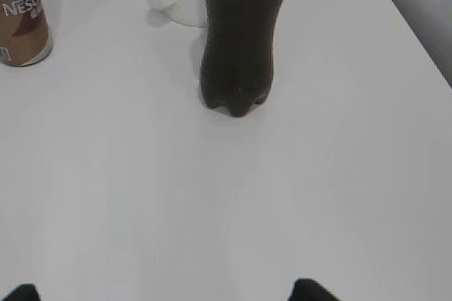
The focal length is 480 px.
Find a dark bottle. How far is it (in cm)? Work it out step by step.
Location: (236, 68)
Edges: (205, 53), (273, 59)
Size in pixels = √((273 - 205)² + (59 - 53)²) = 68 px
True size ≈ 5.1 cm
Depth = focal length · true size / size in pixels = 480 · 5.1 / 68 = 36.0 cm
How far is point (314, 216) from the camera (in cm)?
33.9
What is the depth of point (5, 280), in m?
0.316
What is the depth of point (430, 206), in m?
0.341
